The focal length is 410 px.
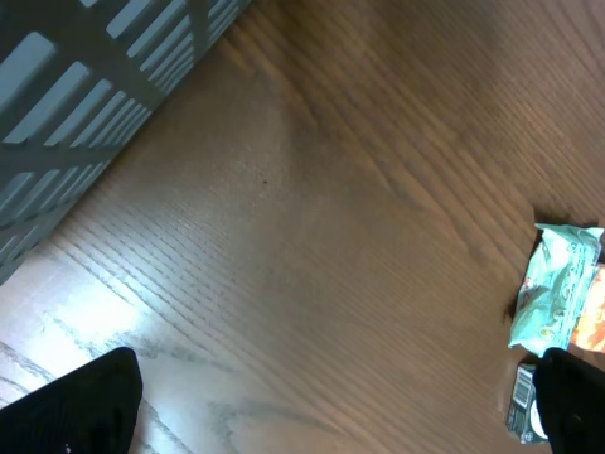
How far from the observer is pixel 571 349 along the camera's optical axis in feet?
1.181

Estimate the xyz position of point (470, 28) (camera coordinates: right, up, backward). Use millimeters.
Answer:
(132, 156, -310)

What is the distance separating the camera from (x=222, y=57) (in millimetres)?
285

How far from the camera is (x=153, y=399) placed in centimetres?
30.6

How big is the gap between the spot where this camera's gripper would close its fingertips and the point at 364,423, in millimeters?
277

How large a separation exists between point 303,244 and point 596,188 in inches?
10.60

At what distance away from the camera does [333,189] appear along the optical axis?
308 millimetres

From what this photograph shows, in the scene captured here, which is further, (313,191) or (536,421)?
(536,421)

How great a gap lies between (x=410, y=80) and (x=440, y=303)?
0.181 meters

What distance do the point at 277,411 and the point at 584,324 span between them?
0.267m

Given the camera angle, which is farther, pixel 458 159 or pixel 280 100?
pixel 458 159

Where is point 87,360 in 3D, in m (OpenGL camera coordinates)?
(-0.149, -0.093, -0.296)

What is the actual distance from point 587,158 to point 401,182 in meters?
0.177

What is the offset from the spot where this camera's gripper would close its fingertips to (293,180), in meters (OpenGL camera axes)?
(-0.013, 0.068, -0.208)

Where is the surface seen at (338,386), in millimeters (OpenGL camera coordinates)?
(29, -129, -328)

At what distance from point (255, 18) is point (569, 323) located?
0.336 metres

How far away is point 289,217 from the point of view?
30.6 cm

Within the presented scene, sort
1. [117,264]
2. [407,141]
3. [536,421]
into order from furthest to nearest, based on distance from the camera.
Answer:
[536,421] → [407,141] → [117,264]

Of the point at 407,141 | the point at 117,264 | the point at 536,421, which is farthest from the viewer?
the point at 536,421

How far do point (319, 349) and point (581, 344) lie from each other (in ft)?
0.744

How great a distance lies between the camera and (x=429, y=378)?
0.340 meters

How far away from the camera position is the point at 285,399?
322 millimetres

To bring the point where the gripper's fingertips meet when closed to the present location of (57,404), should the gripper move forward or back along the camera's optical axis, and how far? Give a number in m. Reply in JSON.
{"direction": "back", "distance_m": 0.020}

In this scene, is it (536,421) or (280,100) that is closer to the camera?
(280,100)

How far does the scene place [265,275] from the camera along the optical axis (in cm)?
30.8

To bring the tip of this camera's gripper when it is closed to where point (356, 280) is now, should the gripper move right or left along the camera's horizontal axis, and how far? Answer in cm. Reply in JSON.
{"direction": "right", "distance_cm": 3.6}

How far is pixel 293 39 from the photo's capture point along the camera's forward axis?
11.46 inches
